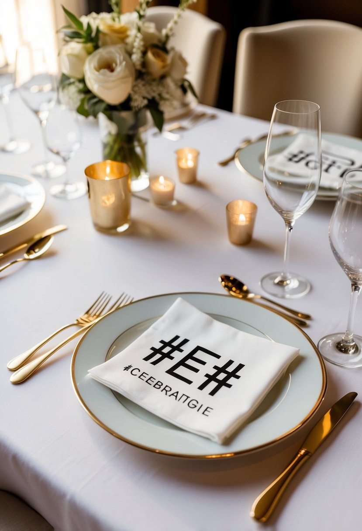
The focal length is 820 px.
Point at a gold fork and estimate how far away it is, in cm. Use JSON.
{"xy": [44, 356], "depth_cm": 92.8}
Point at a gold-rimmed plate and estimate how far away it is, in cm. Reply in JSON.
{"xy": [171, 437], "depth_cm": 80.4}
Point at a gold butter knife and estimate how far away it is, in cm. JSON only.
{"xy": [300, 459], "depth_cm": 80.6}
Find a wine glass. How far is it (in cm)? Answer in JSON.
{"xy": [292, 179], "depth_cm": 97.6}
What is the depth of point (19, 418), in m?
0.858
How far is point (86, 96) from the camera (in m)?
1.237
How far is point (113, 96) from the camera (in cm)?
117.7
